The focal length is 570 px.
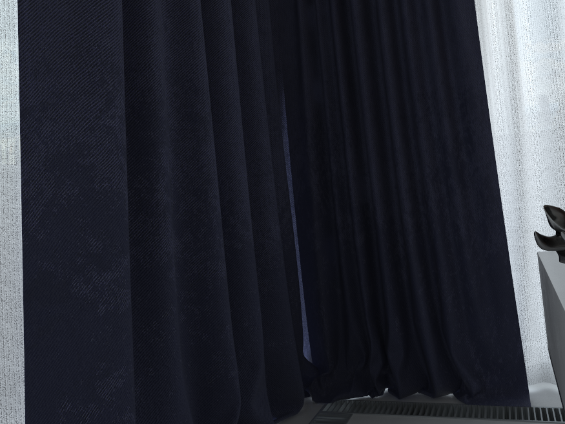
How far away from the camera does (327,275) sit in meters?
1.96

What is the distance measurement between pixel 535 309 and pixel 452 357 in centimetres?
31

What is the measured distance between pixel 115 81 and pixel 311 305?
1.17 m

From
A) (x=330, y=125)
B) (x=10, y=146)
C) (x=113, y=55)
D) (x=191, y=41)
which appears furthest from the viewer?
(x=330, y=125)

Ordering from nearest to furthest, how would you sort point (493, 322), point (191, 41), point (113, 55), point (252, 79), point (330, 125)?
point (113, 55) → point (191, 41) → point (252, 79) → point (493, 322) → point (330, 125)

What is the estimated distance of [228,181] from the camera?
4.90 ft

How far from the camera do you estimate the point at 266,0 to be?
1.83 metres

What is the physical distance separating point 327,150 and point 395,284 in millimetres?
509

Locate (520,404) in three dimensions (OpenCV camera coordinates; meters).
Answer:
(0.70, 0.56, 1.70)

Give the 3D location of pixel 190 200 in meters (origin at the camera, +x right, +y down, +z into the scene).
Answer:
(-0.21, -0.03, 1.34)

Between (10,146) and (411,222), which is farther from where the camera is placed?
(411,222)

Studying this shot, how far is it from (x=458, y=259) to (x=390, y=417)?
52 cm

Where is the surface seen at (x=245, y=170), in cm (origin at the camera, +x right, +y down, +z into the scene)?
(-10, -11, 152)

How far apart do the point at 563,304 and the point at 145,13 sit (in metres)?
0.98

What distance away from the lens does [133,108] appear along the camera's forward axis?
47.4 inches

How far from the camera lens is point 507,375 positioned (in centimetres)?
179

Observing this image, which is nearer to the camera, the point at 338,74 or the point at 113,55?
the point at 113,55

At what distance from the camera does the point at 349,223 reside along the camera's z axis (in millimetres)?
1942

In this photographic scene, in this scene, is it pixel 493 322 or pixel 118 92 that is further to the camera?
pixel 493 322

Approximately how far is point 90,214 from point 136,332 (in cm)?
31

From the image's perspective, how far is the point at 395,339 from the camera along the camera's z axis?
184 cm

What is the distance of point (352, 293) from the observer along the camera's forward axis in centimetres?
194

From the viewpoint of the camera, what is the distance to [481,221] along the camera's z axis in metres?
1.78
